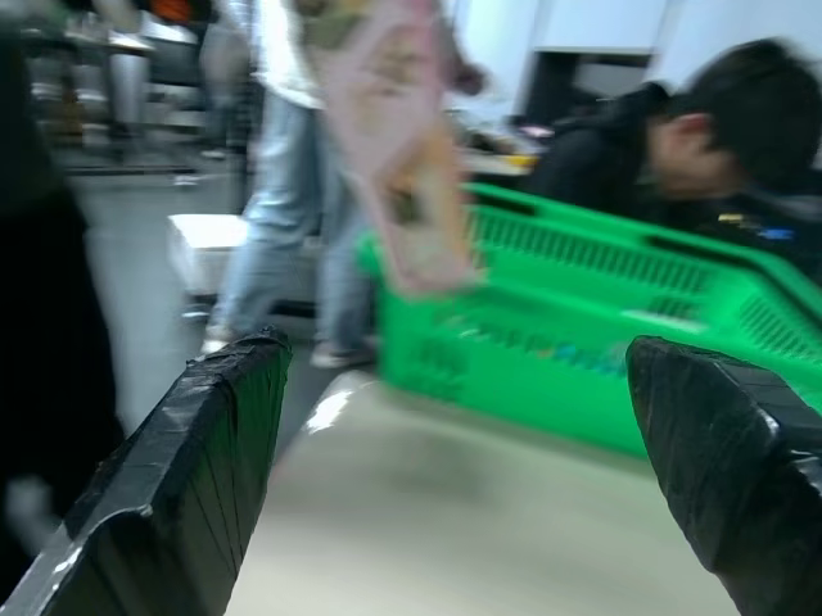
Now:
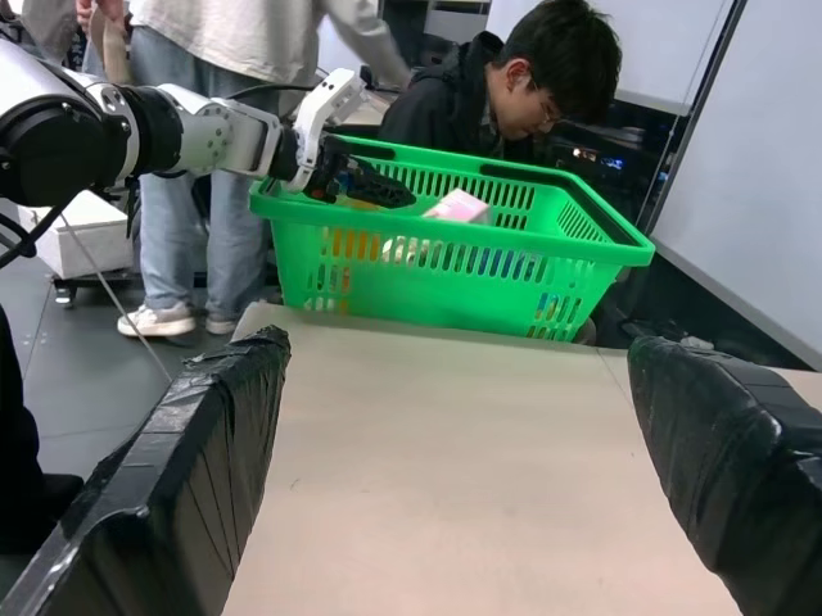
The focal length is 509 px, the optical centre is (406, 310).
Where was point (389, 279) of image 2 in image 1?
[509, 367]
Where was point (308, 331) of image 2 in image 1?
[398, 418]
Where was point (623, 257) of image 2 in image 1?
out of view
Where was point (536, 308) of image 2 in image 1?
hidden
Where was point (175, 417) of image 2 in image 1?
on the gripper
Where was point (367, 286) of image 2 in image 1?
[481, 372]
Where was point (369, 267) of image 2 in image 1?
[486, 349]
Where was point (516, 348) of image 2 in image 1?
hidden
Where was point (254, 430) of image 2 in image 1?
on the gripper
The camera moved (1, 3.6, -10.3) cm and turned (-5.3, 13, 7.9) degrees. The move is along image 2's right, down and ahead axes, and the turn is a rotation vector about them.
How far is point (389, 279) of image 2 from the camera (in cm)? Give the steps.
Same point in image 1: (509, 367)
Lens distortion: small
Without the rotation = (509, 367) rotated by (5.3, -13, -7.9) degrees = (396, 313)
Parallax in y = 313 - 279 = 34 px
Pixels from centre = 313 - 310 = 3 px
Depth = (focal length · move down - pixels from centre · move ahead) / parallax = (509 · 3.6 - 3 · (-10.3)) / 34 = (1832.4 - (-30.9)) / 34 = 1863.3 / 34 = 54.8 cm
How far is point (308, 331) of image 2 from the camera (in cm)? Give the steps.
Same point in image 1: (398, 418)
Lens distortion: small
Without the rotation = (398, 418) rotated by (5.3, -13, -7.9) degrees = (293, 380)
Parallax in y = 380 - 331 = 49 px
Pixels from centre = 380 - 310 = 70 px
Depth = (focal length · move down - pixels from centre · move ahead) / parallax = (509 · 3.6 - 70 · (-10.3)) / 49 = (1832.4 - (-721)) / 49 = 2553.4 / 49 = 52.1 cm
